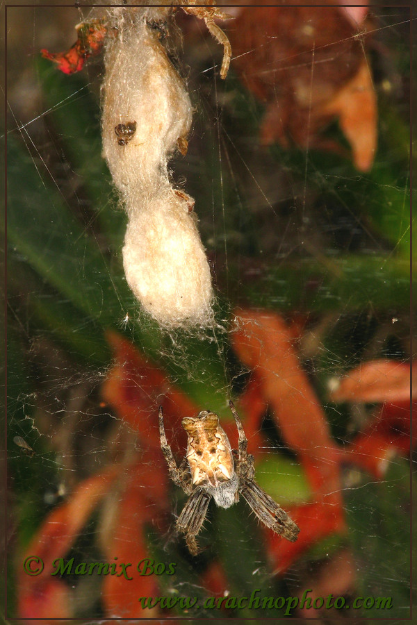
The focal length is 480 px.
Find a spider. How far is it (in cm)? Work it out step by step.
Position in the image: (219, 476)
Edge pixels: (160, 407), (291, 542)
Apparent size = sqrt((291 - 160)^2 + (542 - 407)^2) = 188 px
Real size: about 2.0 cm
Depth = focal length * real size / apparent size = 480 * 2.0 / 188 = 5.1 cm
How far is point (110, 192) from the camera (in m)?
0.05
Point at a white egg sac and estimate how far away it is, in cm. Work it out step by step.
Position in the image: (146, 177)
Edge pixels: (127, 23), (177, 325)
Apparent size = sqrt((177 - 127)^2 + (325 - 23)^2) = 306 px
Real size: about 3.2 cm
Depth = focal length * real size / apparent size = 480 * 3.2 / 306 = 5.0 cm
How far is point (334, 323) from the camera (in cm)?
5.2
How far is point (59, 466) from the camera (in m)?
0.05
